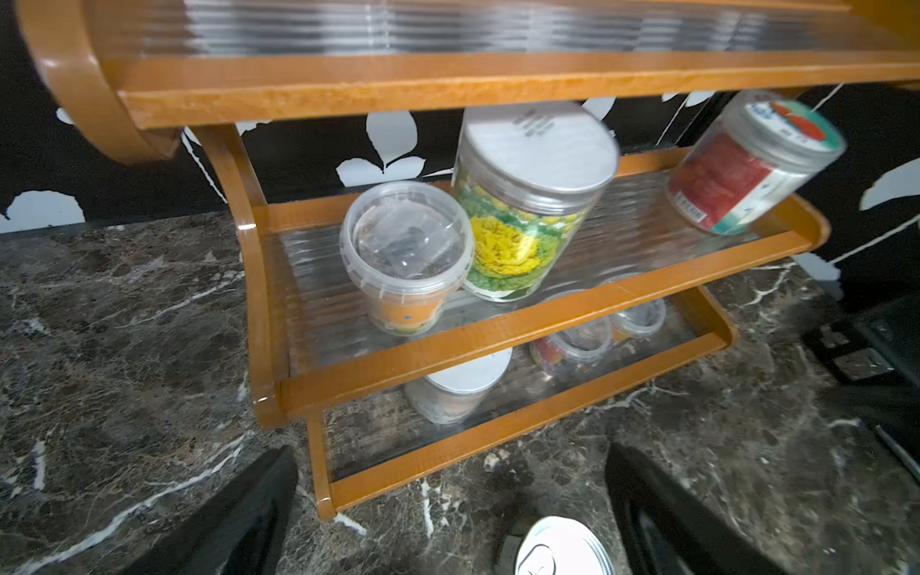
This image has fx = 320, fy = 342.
- What lateral and vertical jog brings the TCP onto the line toward the pale round lid @ (547, 144)?
A. 48 mm to the left, 71 mm down B. 48 mm to the right, 71 mm down C. 48 mm to the left, 71 mm up D. 48 mm to the right, 71 mm up
- D
- Given the gripper's current pointing direction, how far ahead of the fingertips is the pale round lid @ (547, 144)?
A. 76 mm B. 112 mm C. 36 mm D. 52 mm
- B
